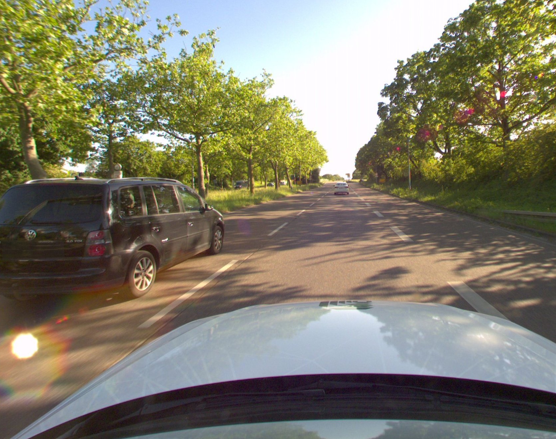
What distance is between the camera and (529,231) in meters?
8.08

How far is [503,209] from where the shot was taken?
1059 cm

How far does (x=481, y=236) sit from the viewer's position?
825 cm

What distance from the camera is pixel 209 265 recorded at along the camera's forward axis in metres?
6.83

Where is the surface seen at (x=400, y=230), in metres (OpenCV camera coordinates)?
(3.94, 0.39, 9.91)

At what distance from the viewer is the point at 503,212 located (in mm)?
10461

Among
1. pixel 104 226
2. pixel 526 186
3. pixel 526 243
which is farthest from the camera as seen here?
pixel 526 186

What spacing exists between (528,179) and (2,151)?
49.5m

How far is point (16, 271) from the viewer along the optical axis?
3702 mm

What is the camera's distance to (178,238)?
228 inches

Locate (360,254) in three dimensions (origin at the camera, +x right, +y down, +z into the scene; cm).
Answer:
(183, 76, 698)

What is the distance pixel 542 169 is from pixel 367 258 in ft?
40.2

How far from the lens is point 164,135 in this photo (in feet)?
75.7

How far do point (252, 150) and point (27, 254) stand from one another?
109 feet

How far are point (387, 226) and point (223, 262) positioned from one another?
6314 millimetres

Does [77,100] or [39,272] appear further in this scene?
[77,100]

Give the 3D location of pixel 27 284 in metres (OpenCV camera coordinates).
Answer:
(-2.28, 0.57, 3.64)

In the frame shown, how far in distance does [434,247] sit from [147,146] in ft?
196

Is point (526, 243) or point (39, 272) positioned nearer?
point (39, 272)

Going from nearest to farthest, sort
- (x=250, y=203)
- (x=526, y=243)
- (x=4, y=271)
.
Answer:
(x=4, y=271)
(x=526, y=243)
(x=250, y=203)

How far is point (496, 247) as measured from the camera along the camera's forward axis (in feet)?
22.3

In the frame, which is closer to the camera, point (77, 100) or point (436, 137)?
point (77, 100)

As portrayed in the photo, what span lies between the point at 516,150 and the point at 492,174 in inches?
199
